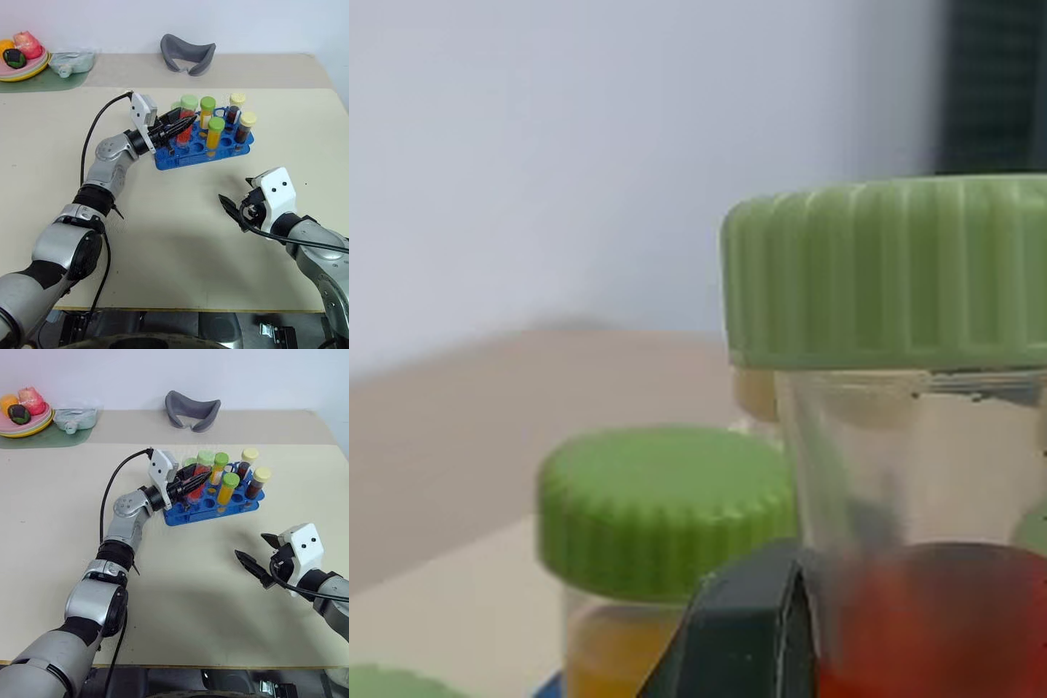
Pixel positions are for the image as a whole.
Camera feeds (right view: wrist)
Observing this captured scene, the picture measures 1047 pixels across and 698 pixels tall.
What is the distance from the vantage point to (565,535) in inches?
5.54

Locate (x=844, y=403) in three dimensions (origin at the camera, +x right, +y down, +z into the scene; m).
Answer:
(0.010, 0.004, 0.077)

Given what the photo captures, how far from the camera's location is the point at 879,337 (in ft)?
0.236

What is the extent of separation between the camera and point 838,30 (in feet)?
3.209

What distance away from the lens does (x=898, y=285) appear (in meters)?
0.071

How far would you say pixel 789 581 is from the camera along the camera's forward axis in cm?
8.5

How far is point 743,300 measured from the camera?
0.080 metres

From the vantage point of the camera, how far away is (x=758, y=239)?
77 millimetres

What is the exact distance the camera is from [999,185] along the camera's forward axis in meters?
0.070

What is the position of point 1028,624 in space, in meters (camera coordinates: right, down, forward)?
(0.023, 0.019, 0.075)

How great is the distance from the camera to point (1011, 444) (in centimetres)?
7.4
